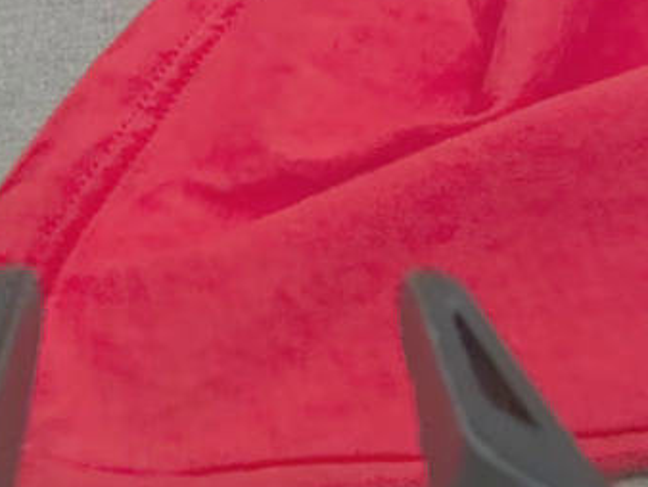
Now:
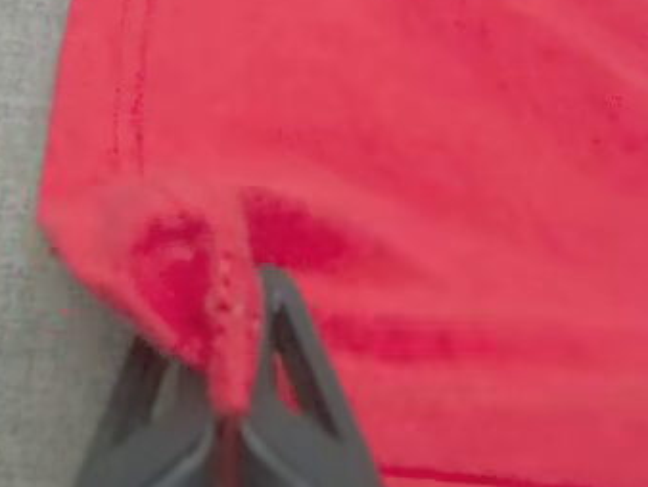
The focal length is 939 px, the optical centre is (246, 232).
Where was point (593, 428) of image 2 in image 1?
hidden
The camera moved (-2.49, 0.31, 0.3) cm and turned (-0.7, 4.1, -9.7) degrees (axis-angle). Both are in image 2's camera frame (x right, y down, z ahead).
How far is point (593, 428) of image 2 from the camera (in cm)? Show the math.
In image 1: hidden, so can't triangulate
Depth ≈ 13.4 cm
